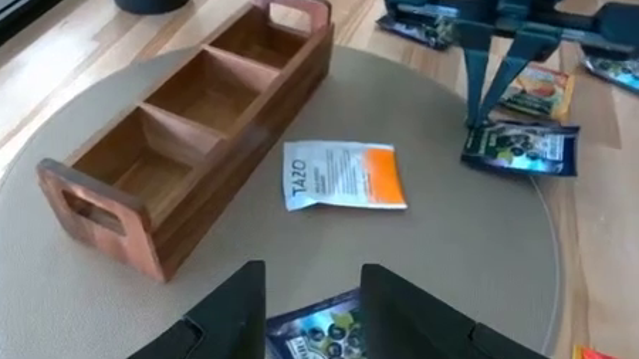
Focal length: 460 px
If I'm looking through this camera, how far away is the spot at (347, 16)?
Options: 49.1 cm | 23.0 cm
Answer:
49.1 cm
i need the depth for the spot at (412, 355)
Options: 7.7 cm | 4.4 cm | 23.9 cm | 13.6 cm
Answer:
7.7 cm
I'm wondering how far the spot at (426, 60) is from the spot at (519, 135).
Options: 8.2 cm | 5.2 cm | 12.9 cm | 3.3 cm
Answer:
12.9 cm
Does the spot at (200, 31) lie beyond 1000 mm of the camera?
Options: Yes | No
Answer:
No
